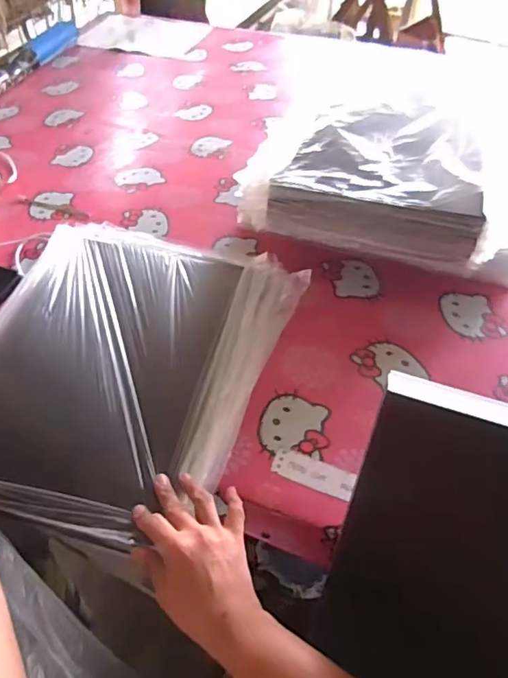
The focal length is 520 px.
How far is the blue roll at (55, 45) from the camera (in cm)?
125.7
